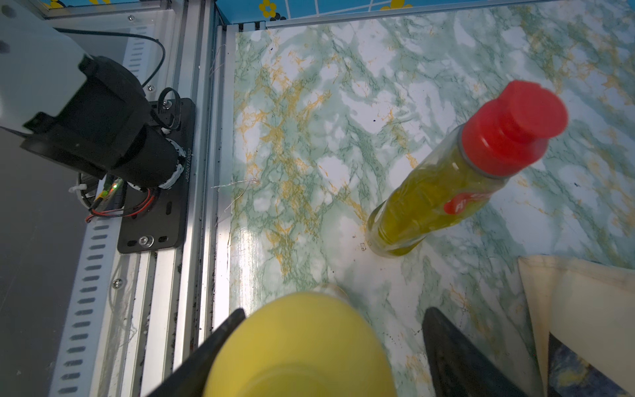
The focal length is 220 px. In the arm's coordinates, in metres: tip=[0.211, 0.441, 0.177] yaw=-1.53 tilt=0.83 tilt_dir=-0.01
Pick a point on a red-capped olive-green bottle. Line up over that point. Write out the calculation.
Red-capped olive-green bottle: pixel (447, 192)
Where the gripper would land: (323, 299)
Gap right in the picture ≈ 0.061 m
Gap up in the picture ≈ 0.058 m
Picture right, in the arm's axes = (cos(yaw), sin(yaw)) = (cos(-1.53), sin(-1.53)) = (0.041, -0.999)
Picture up, in the arm's axes = (-sin(yaw), cos(yaw)) = (0.999, 0.041)
Move = gap right × picture right + gap up × picture up = 0.061 × (0.041, -0.999) + 0.058 × (0.999, 0.041) = (0.060, -0.059) m
New position = tip + move = (0.211, 0.441) + (0.060, -0.059) = (0.271, 0.382) m
Length of the move = √(0.060² + (-0.059)²) = 0.084 m
Already lined up (within 0.02 m)? 0.084 ≥ 0.02, so no
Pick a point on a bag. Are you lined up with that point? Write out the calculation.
Bag: pixel (584, 301)
Where the gripper would land: (323, 299)
Gap right in the picture ≈ 0.207 m
Gap up in the picture ≈ 0.003 m
Picture right, in the arm's axes = (cos(yaw), sin(yaw)) = (cos(-1.53), sin(-1.53)) = (0.041, -0.999)
Picture up, in the arm's axes = (-sin(yaw), cos(yaw)) = (0.999, 0.041)
Move = gap right × picture right + gap up × picture up = 0.207 × (0.041, -0.999) + 0.003 × (0.999, 0.041) = (0.011, -0.207) m
New position = tip + move = (0.211, 0.441) + (0.011, -0.207) = (0.222, 0.234) m
Length of the move = √(0.011² + (-0.207)²) = 0.207 m
Lined up (within 0.02 m)? 0.207 ≥ 0.02, so no
